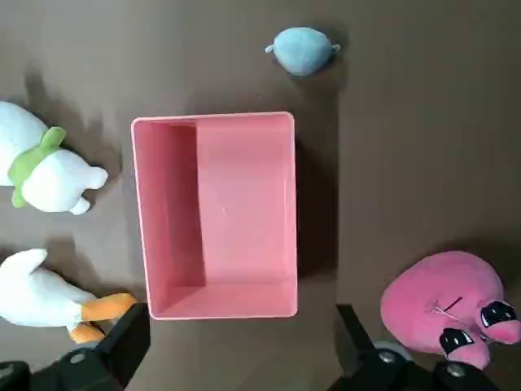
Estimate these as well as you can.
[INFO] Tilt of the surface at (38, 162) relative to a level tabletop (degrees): 25 deg
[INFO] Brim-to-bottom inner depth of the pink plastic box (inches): 3.8 inches
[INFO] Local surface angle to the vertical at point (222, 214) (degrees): 89 deg
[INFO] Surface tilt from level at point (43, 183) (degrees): 15 deg
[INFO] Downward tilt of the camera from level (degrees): 81 deg
